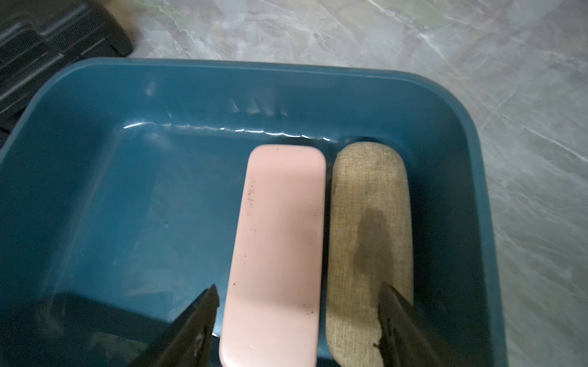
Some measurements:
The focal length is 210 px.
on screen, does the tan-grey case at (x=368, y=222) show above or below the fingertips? Above
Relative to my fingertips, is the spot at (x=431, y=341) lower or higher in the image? Lower
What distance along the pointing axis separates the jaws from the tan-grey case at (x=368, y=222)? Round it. About 0.06 metres
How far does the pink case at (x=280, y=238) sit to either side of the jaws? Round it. 0.01 metres to the left
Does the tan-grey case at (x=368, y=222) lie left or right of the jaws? Right
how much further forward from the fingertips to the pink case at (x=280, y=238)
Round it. About 0.06 metres
